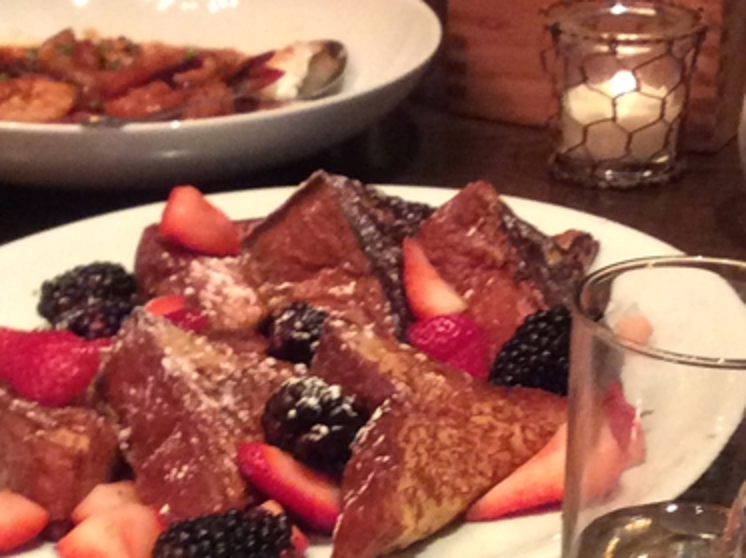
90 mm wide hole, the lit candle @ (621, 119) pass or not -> yes
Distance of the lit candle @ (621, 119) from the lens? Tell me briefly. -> The depth of the lit candle @ (621, 119) is 743 mm.
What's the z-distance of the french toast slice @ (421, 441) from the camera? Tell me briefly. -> The depth of the french toast slice @ (421, 441) is 523 mm.
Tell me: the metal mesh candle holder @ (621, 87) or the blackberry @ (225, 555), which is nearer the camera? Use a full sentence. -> Between the metal mesh candle holder @ (621, 87) and the blackberry @ (225, 555), the one closer to the camera is the blackberry.
